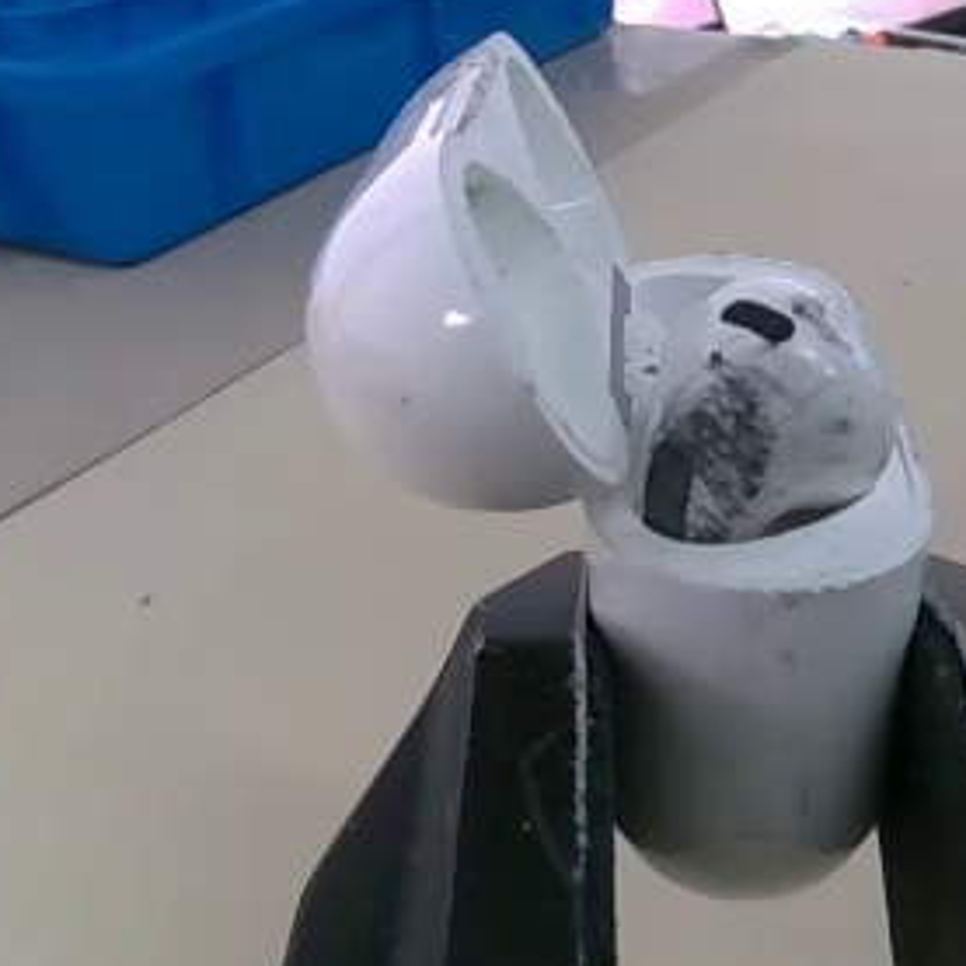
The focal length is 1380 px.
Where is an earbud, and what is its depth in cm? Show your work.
Location: (775, 413)
Endpoints: (653, 409), (894, 409)
Span in the image = 894 − 653 = 241 px
True span ≈ 1.4 cm
Distance from the camera = focal length × true span / span in the image = 1380 × 1.4 / 241 = 8.0 cm
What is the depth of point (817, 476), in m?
0.076
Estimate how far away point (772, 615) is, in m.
0.072
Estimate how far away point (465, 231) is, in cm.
6.8
